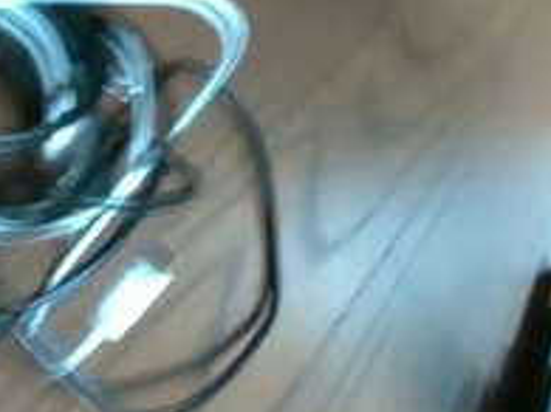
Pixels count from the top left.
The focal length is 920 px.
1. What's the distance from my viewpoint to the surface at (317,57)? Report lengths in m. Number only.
0.450
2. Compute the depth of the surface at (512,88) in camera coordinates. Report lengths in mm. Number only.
659
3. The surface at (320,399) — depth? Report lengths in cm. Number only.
39.2
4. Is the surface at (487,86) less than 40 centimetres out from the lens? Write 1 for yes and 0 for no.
0
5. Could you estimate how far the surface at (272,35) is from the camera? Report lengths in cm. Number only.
42.1
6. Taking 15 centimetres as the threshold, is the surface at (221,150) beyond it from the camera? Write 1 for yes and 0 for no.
1
